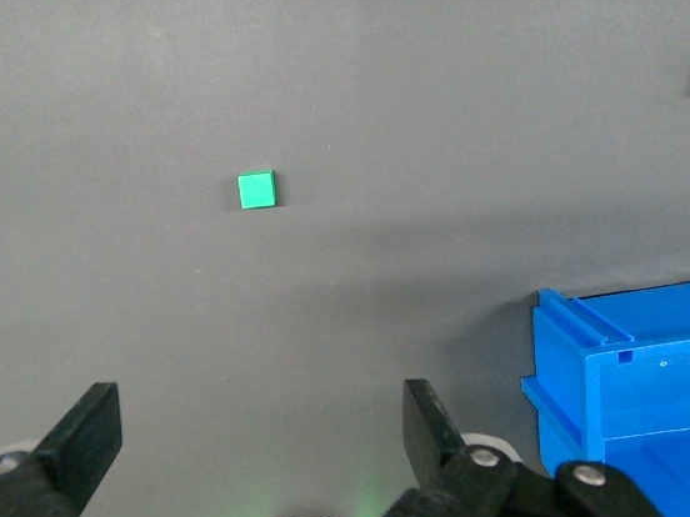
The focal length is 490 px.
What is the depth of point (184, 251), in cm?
57.2
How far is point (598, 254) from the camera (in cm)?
56.1
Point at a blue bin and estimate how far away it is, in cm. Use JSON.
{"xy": [635, 412], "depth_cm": 60.7}
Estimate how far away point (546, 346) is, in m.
0.545
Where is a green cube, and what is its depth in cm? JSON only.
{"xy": [258, 187], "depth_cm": 52.8}
